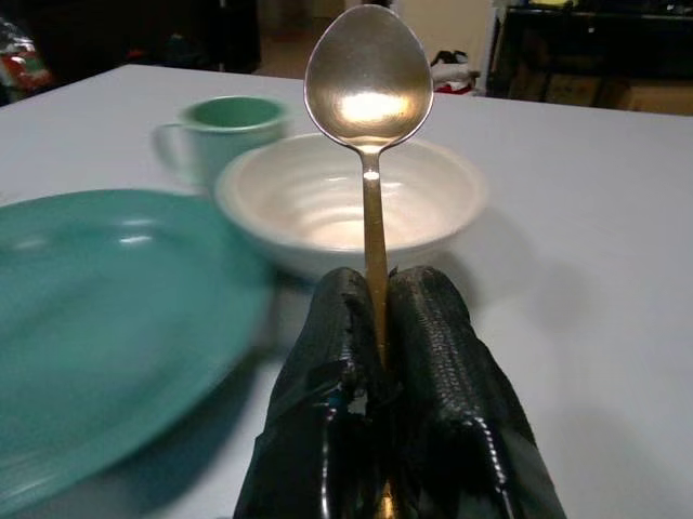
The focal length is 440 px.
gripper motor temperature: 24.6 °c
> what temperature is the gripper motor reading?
24.6 °c
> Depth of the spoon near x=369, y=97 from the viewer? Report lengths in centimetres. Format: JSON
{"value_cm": 13.7}
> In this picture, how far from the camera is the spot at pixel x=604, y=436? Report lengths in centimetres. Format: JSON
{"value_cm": 19.3}
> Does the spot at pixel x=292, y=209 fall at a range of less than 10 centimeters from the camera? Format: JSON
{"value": false}
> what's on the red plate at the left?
the plate at the left is actually teal green, and the part in view looks empty.
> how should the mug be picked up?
gently, by its handle
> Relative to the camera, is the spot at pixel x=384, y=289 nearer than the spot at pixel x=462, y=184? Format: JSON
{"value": true}
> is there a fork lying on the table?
no, there's no fork in view on the table.
